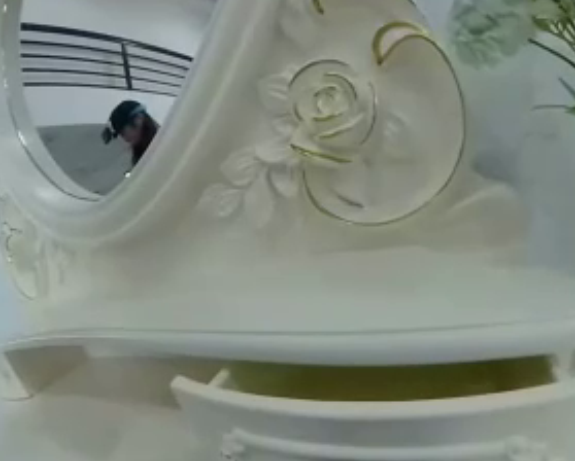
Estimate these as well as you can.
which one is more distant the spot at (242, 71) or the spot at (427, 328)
the spot at (242, 71)

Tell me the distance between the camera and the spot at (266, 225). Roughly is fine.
~26 centimeters

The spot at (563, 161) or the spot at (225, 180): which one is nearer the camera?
the spot at (563, 161)

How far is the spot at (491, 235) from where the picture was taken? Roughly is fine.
~18 centimeters

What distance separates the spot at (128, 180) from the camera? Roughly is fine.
~30 centimeters

